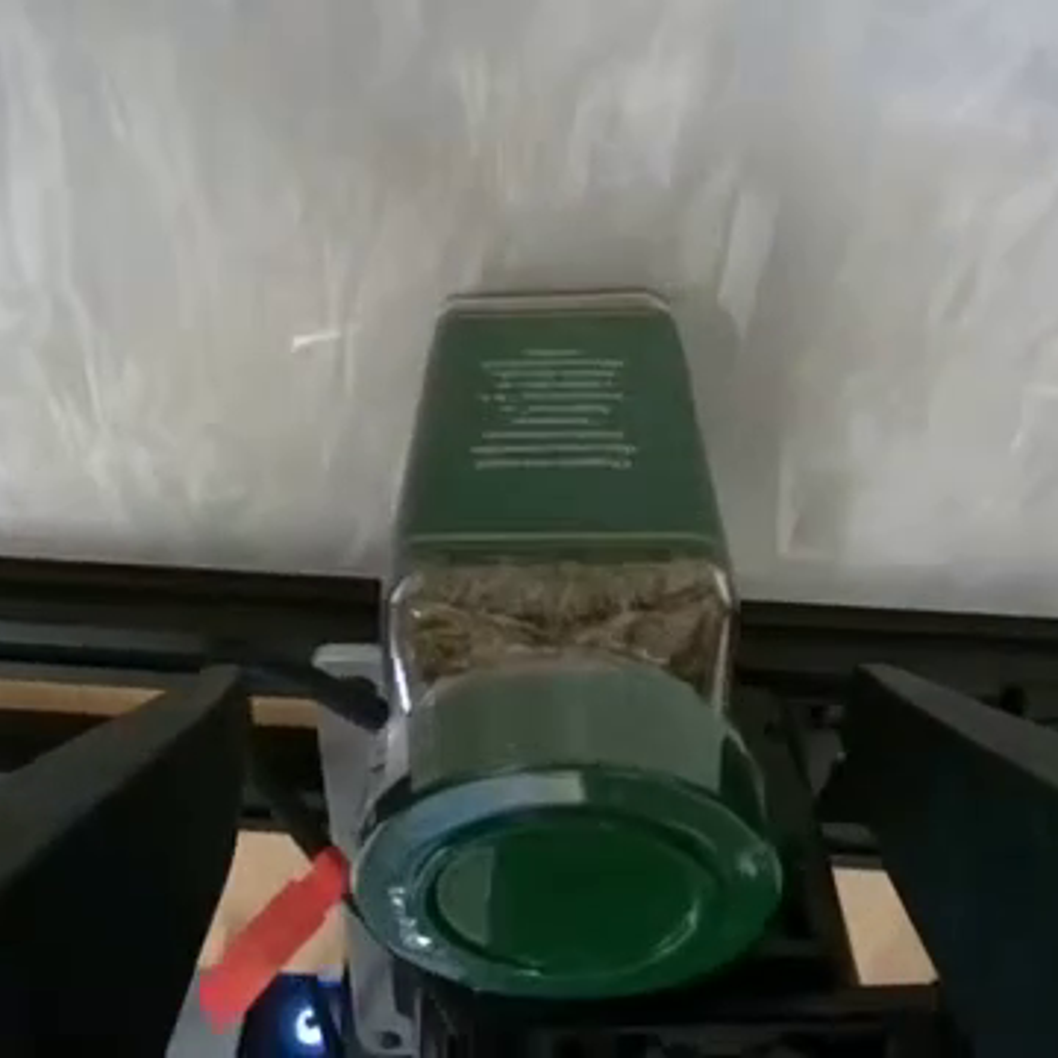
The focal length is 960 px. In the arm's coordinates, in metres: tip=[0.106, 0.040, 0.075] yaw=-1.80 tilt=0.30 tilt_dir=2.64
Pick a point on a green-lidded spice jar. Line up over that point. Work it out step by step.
Green-lidded spice jar: at (565, 868)
Going straight down, the gripper lands at: (559, 351)
Gap right in the image ~ 0.001 m
Gap up in the image ~ -0.006 m
Image right, in the arm's axes = (cos(yaw), sin(yaw)) = (cos(-1.80), sin(-1.80)) = (-0.227, -0.974)
Image up, in the arm's axes = (-sin(yaw), cos(yaw)) = (0.974, -0.227)
Move = gap right * image right + gap up * image up = 0.001 * (-0.227, -0.974) + (-0.006) * (0.974, -0.227) = (-0.006, 0.000) m
New position = tip + move = (0.106, 0.040) + (-0.006, 0.000) = (0.100, 0.040) m
Distance to move = sqrt((-0.006)**2 + 0.000**2) = 0.006 m
Lined up before moving (within 0.02 m)? 0.006 < 0.02, so yes
